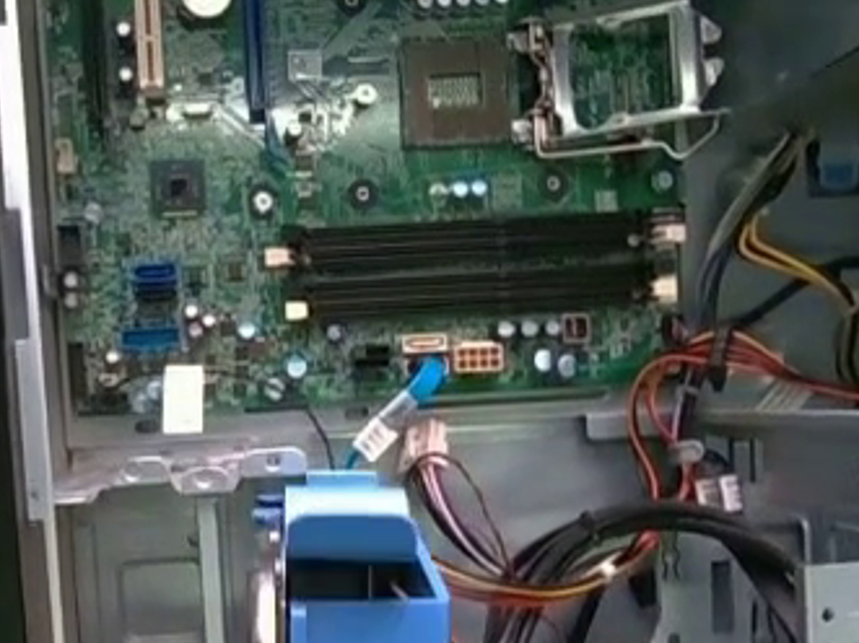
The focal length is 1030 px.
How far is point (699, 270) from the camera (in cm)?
41.4
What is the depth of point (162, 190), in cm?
40.3
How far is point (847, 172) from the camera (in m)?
0.42
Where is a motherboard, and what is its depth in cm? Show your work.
Location: (369, 58)
Edges: (52, 119), (692, 95)
Size in pixels = √((692 - 52)² + (119 - 95)²) = 640 px
Actual size ≈ 24.5 cm
Depth = focal length × actual size / size in pixels = 1030 × 24.5 / 640 = 39.4 cm
